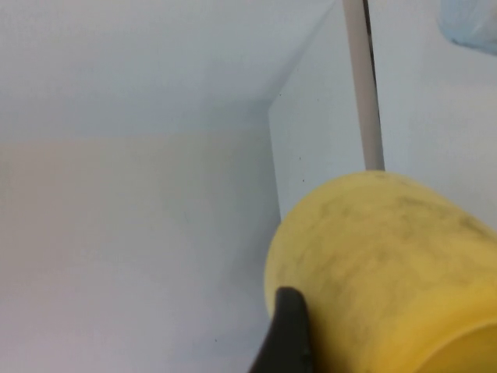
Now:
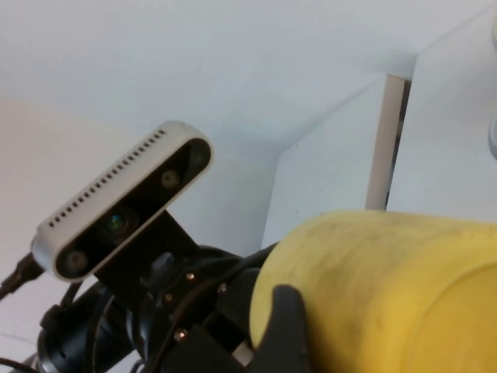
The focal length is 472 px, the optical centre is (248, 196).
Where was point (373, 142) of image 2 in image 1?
[349, 66]
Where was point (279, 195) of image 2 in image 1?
[280, 149]
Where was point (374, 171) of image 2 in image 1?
[359, 94]
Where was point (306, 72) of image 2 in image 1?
[262, 19]
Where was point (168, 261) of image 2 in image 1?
moved
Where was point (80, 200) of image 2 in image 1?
moved
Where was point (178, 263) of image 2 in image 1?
moved
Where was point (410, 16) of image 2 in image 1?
out of view
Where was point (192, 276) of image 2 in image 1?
moved
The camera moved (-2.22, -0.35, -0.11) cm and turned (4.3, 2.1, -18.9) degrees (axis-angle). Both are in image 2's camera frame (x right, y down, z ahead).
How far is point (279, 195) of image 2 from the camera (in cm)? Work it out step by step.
Same point in image 1: (280, 149)
Lens distortion: small
Without the rotation = (280, 149) rotated by (-4.3, -2.1, 18.9) degrees = (271, 194)
Disparity in x = 271 - 279 = -8 px, too small to triangulate
Depth by eye ≈ 125.3 cm
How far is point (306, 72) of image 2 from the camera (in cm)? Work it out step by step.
Same point in image 1: (262, 19)
Lens distortion: small
Without the rotation = (262, 19) rotated by (-4.3, -2.1, 18.9) degrees = (294, 69)
Disparity in x = 294 - 306 = -12 px
Pixels from centre = 294 - 248 = 46 px
Depth = (focal length · move right - pixels from centre · move ahead) / disparity = (472 · (-2.22) - 46 · (-0.11)) / (-12) = (-1047.84 - (-5.06)) / (-12) = -1042.78 / (-12) = 86.9 cm
